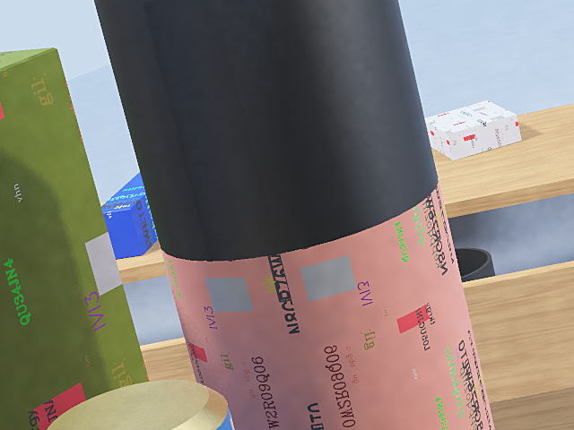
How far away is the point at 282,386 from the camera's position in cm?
52.9

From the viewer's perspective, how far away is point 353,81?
51.1 centimetres

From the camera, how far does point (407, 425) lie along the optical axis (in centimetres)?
53.4

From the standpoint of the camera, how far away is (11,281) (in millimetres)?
606

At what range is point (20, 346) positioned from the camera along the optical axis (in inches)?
23.98

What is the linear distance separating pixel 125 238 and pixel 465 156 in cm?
32.8

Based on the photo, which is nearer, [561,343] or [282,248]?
[282,248]

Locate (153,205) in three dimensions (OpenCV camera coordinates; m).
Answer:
(-0.040, -0.003, 0.540)

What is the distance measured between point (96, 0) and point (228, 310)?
0.098 m

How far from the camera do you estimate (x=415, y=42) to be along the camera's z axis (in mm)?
5428

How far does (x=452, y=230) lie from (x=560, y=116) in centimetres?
19.0

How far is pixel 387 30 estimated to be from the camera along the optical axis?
522 millimetres

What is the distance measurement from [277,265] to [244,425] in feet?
0.181

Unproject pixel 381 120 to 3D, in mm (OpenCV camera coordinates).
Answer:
(27, -27, 519)

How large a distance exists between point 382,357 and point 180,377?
923 millimetres

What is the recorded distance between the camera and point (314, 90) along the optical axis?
1.659 ft

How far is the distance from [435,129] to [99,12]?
1223mm

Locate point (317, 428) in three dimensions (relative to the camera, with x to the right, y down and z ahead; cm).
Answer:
(0.9, 6.3, 53.1)

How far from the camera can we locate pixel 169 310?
1708 mm
